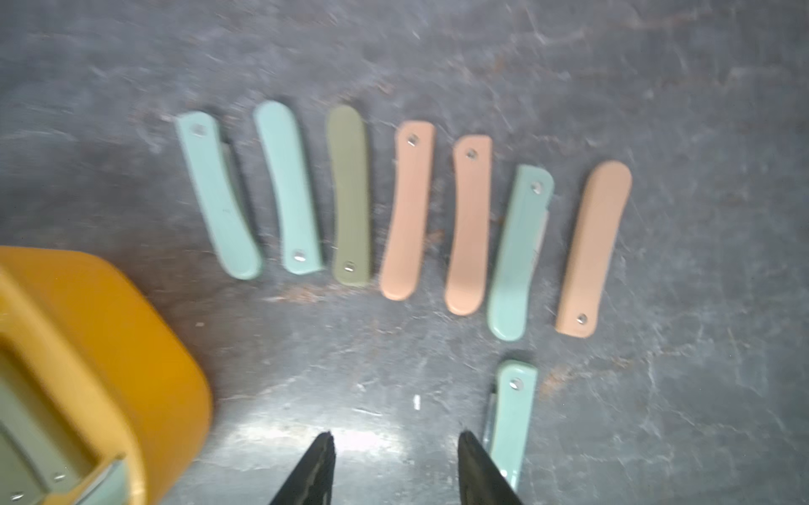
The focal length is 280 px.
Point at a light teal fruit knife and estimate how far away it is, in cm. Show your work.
Position in the image: (532, 192)
Opposite edges: (498, 249), (537, 257)
Apparent size = sqrt((537 - 498)^2 + (257 - 249)^2) = 40 px
True size ≈ 2.4 cm
Distance from the camera = focal length * true size / apparent size = 280 * 2.4 / 40 = 16.8 cm
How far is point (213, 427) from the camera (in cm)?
17.8
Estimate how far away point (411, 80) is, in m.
0.177
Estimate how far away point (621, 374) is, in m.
0.177
